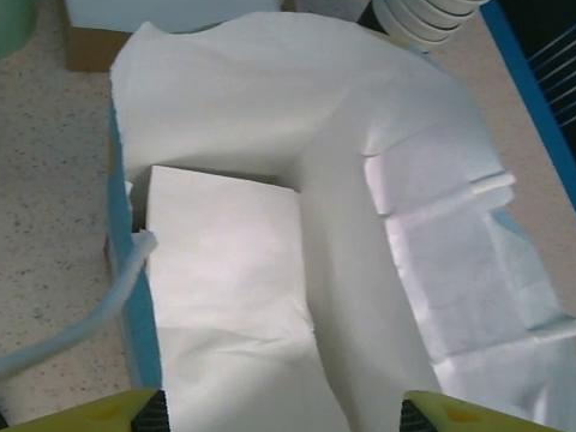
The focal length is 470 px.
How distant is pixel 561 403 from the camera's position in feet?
0.559

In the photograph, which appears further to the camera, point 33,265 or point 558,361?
point 33,265

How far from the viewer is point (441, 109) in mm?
201

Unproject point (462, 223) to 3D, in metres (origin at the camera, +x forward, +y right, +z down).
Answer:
(0.197, 0.073, 0.003)

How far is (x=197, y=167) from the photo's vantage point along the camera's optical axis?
0.888 feet

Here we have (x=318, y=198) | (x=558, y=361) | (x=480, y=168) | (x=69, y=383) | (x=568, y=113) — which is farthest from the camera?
(x=568, y=113)

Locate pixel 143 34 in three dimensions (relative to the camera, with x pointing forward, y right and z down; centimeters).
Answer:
(14.0, -4.3, -5.4)

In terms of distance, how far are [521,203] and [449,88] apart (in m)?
0.459

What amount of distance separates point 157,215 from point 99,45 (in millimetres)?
218

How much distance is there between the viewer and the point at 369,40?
0.186 metres

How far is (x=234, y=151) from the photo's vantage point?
26.6 cm

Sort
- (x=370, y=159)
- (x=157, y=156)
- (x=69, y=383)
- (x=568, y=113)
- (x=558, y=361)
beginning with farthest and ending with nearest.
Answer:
1. (x=568, y=113)
2. (x=69, y=383)
3. (x=157, y=156)
4. (x=370, y=159)
5. (x=558, y=361)

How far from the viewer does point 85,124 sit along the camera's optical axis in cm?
39.9

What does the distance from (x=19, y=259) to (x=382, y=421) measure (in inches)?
11.04

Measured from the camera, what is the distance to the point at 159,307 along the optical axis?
9.07 inches

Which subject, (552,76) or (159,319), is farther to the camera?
(552,76)

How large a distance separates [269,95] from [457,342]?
0.447ft

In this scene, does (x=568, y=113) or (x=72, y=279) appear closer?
(x=72, y=279)

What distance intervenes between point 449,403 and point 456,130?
144 mm

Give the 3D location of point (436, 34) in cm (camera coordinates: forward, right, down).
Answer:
(44.4, 13.7, -16.8)

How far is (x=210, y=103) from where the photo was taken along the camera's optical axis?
21.3cm

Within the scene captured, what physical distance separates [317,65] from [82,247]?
0.847 feet

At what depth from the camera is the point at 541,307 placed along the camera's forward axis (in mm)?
178
